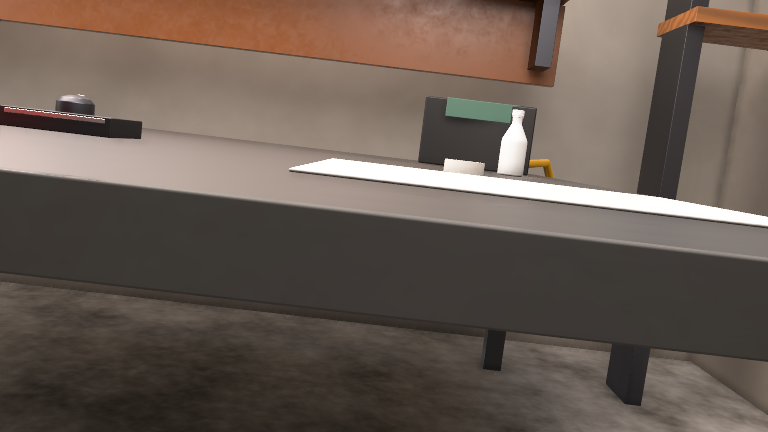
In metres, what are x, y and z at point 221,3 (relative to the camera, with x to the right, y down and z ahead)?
(-0.609, -0.796, 2.367)

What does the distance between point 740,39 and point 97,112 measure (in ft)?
8.601

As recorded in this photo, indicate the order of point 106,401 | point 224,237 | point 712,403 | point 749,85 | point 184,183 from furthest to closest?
point 749,85 → point 712,403 → point 106,401 → point 184,183 → point 224,237

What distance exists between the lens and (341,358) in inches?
95.10

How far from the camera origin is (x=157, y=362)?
7.076 feet

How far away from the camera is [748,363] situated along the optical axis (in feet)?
8.211

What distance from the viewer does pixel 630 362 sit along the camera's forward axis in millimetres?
2280

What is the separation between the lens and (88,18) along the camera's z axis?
2373 millimetres

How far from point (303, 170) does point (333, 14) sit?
1.866m

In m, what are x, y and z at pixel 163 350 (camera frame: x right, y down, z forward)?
(-0.795, 0.485, 2.276)

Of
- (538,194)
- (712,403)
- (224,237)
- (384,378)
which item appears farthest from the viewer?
(712,403)

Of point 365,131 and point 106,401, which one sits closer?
point 106,401

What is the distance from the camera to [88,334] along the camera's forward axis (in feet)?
7.703

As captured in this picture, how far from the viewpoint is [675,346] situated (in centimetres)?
34.8

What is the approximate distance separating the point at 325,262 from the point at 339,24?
2170 millimetres

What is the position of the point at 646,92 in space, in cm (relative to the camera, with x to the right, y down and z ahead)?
(116.7, -54.9, 280.7)

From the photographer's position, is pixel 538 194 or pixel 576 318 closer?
pixel 576 318

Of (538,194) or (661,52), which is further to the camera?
(661,52)

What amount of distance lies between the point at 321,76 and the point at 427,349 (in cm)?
127.4

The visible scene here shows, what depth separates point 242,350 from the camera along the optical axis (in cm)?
237.4

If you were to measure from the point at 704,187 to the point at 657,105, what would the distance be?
0.757m

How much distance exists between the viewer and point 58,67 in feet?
9.169

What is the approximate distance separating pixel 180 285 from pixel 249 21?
220.7 centimetres
